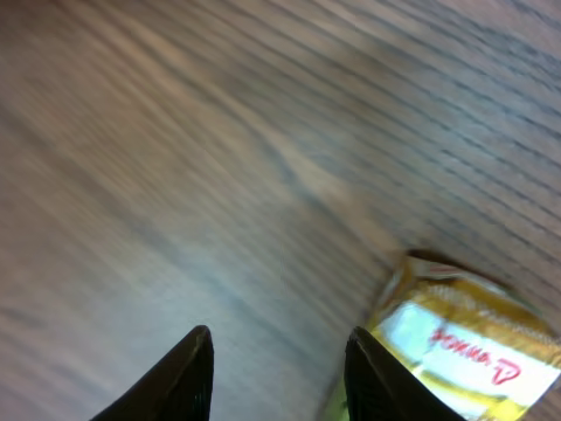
The camera's distance to point x=410, y=50 comes out to 5.6 inches.
The camera's distance to point x=69, y=190 comes out to 7.4 inches.
The camera's distance to point x=180, y=305 comes out to 7.3 inches.
The camera's distance to point x=513, y=297 comes out to 6.0 inches.
The camera's distance to point x=383, y=152 comes out to 6.0 inches.
The camera's distance to point x=210, y=229 comes out to 6.9 inches.
From where the picture was taken, point x=478, y=349 is about 5.1 inches away.
The distance of point x=410, y=50 from point x=180, y=305 is about 6.0 inches.
